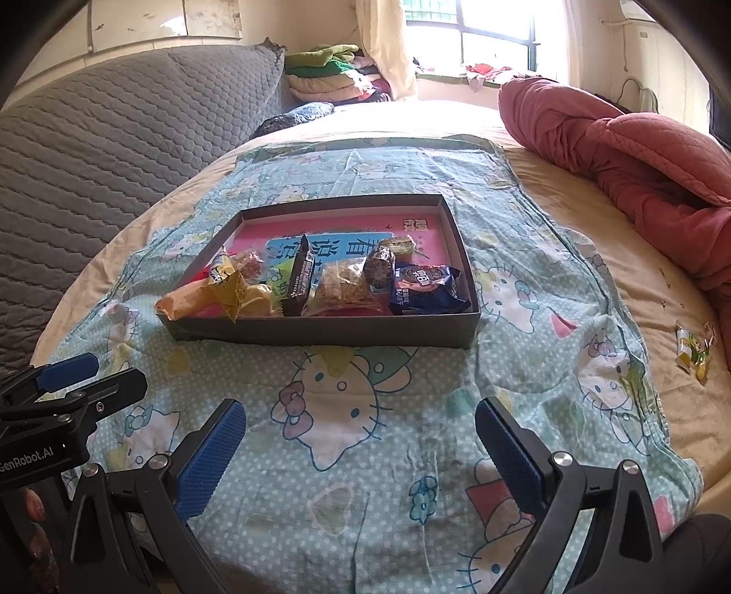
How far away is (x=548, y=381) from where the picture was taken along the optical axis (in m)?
0.18

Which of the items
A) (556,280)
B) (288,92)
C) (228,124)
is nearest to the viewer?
(556,280)

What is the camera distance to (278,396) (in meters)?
0.20

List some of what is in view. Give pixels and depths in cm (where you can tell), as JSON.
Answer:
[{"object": "shallow dark box", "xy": [320, 331], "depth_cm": 21.5}, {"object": "bed", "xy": [571, 183], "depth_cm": 45.9}, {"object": "blue cookie packet", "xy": [427, 290], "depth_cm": 21.1}, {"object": "rolled red quilt", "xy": [640, 151]}, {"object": "long dark bar", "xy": [299, 283], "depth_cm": 22.5}, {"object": "orange packet", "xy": [188, 299], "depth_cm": 21.5}]

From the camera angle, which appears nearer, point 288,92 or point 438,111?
point 438,111

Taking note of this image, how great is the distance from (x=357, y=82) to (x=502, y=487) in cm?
204.0

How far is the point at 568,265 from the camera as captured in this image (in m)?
0.27

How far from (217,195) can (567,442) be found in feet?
2.28

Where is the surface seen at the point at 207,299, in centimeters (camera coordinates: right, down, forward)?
(-13.8, -1.8, 22.4)

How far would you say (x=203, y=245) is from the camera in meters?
0.37

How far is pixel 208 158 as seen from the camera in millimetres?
789

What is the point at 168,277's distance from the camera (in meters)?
0.33

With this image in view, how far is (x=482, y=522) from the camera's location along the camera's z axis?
0.366 ft

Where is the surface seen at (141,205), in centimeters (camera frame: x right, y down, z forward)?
(-61.5, -31.9, 55.2)

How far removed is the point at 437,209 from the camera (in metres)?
0.35

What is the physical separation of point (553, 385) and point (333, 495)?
0.17 metres

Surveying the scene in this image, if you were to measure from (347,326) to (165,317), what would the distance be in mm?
186

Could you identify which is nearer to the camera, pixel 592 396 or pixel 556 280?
pixel 592 396
